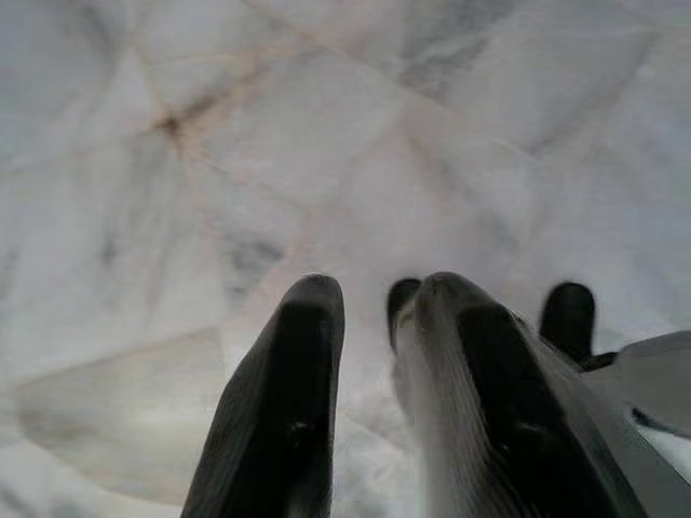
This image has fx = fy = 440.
**Question:** How far away does the point at (455, 206) sit from the point where this was shot? Roughly is fine. Say it as you would aloud.
**Answer:** sixty-two centimetres

**Question:** Would you say the point at (454, 40) sits under 30 centimetres away from the camera? Reply YES or NO.
**Answer:** NO

**Question:** which is nearer, the point at (627, 318) or the point at (9, 83)
**Answer:** the point at (627, 318)

**Question:** Let me know the depth of the point at (263, 53). Roughly is fine. Say it as you would aloud.
**Answer:** sixty-three centimetres

**Question:** How much is the distance from the point at (513, 277) to the point at (454, 40)? Roughly is fine. Say it as you would aloud.
**Answer:** thirty-five centimetres

**Question:** How much distance separates the camera from the point at (513, 277)? Roughly is fine. Say it as you would aloud.
**Answer:** sixty-two centimetres

**Question:** How far off is the point at (593, 283) from whoever took this picture? Roughly is fine. Say it as you would aloud.
**Answer:** sixty-one centimetres

